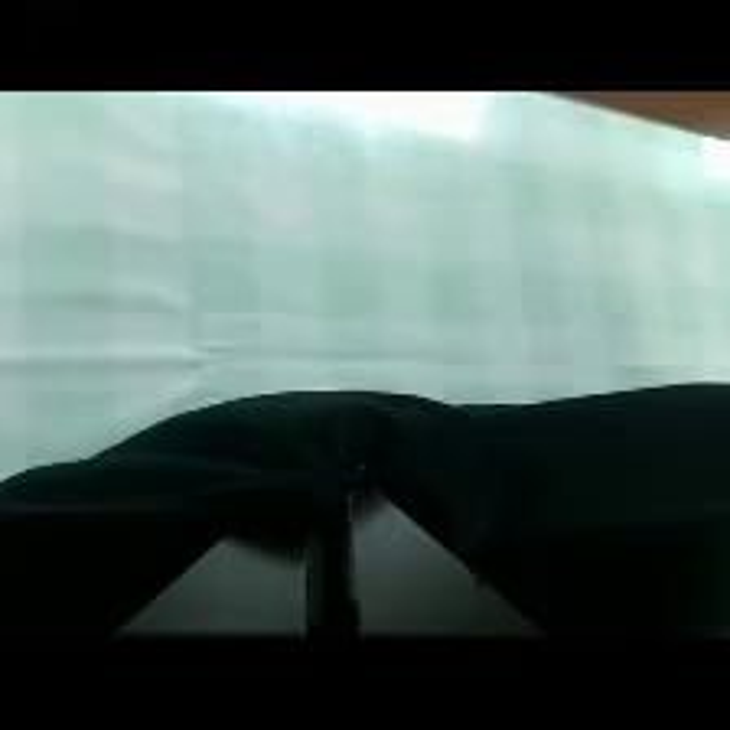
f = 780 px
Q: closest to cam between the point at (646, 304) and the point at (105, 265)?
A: the point at (105, 265)
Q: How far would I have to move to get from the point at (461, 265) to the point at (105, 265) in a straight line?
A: 22.2 cm
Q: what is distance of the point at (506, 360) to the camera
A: 49.3 cm
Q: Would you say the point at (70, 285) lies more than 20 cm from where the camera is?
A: yes
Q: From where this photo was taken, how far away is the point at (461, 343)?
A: 47.6 cm
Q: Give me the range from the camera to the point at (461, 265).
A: 48.8 cm
